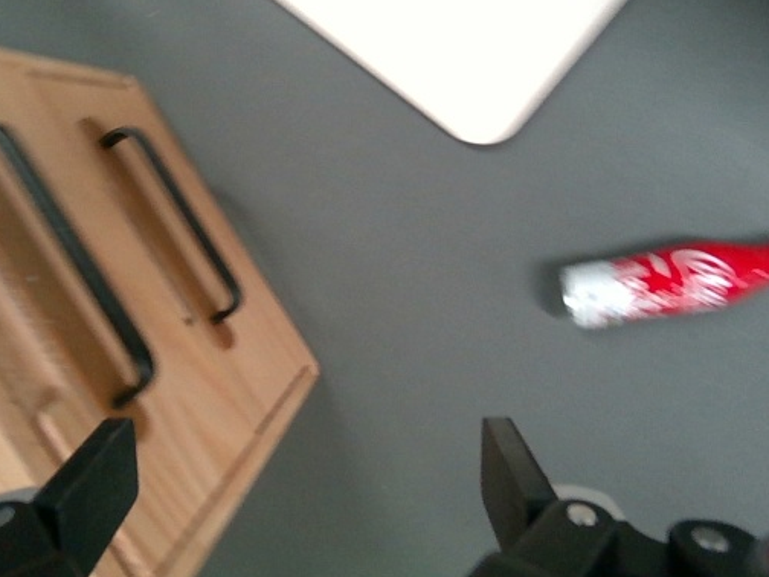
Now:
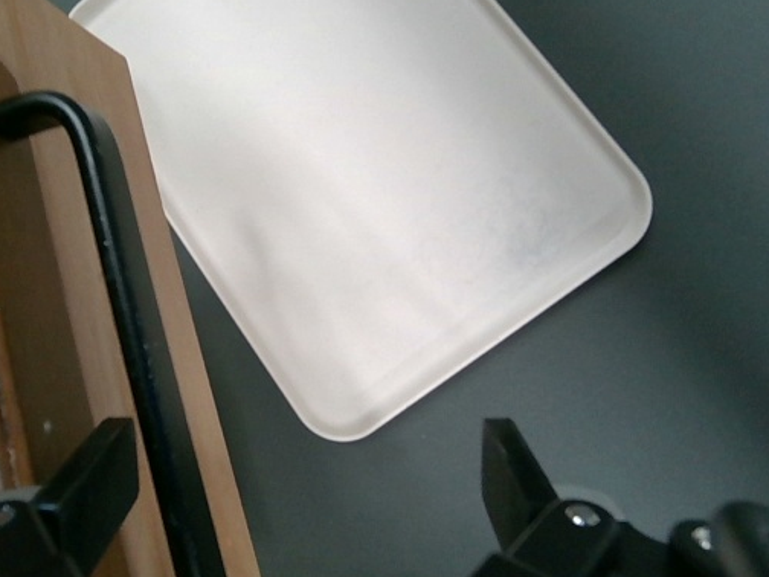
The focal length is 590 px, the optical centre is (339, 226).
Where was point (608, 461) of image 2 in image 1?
[702, 99]
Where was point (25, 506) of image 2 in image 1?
on the gripper
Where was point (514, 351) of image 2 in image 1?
[614, 38]
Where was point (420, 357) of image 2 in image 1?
[540, 65]
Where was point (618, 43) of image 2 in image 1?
out of view
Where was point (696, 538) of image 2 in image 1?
on the gripper
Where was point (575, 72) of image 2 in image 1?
out of view
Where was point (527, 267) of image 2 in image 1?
out of view
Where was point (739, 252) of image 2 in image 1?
out of view
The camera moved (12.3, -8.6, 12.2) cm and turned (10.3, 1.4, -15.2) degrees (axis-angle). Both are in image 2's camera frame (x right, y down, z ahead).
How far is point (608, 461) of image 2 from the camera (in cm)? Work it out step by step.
In image 1: (702, 99)
Lens distortion: small
With the camera's turn undone = (702, 99) rotated by (-10.3, -1.4, 15.2) degrees = (686, 302)
Parallax in y = 302 - 461 = -159 px
Pixels from centre = 302 - 226 = 76 px
Depth = (focal length * move down - pixels from centre * move ahead) / parallax = (590 * (-8.6) - 76 * 12.2) / (-159) = (-5074 - 927.2) / (-159) = -6001.2 / (-159) = 37.7 cm
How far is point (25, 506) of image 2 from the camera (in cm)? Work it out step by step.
In image 1: it moves with the camera, so can't triangulate
Depth ≈ 10.0 cm
